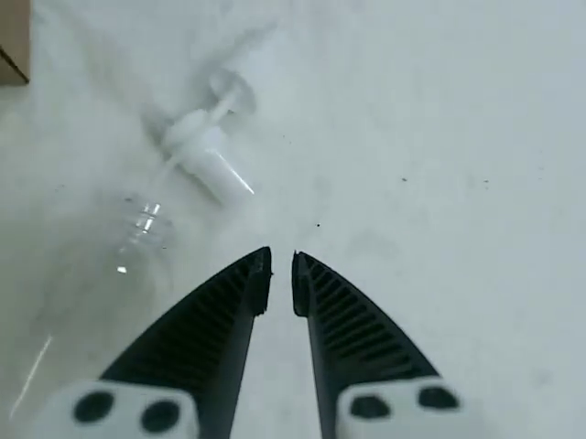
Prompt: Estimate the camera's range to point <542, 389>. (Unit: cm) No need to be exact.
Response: ~21 centimeters

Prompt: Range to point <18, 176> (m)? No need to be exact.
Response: ~0.17 meters

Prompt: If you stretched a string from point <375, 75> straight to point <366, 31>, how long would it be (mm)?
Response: ~26 millimeters

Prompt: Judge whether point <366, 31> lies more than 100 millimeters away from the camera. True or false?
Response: true

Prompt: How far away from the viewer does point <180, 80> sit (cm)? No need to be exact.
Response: ~20 centimeters

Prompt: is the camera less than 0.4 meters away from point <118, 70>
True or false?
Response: true

